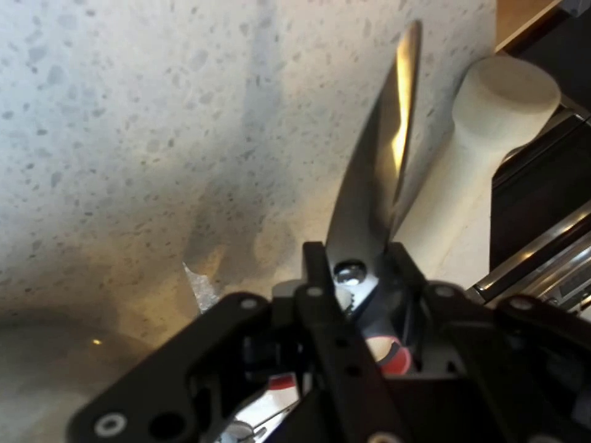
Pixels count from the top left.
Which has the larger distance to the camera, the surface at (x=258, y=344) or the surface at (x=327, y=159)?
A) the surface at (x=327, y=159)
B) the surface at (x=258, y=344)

A

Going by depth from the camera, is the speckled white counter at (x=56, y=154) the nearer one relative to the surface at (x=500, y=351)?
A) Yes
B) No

B

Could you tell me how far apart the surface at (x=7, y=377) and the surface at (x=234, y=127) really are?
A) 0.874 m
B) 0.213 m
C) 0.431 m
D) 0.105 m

D

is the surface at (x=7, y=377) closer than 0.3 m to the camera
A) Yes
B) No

A

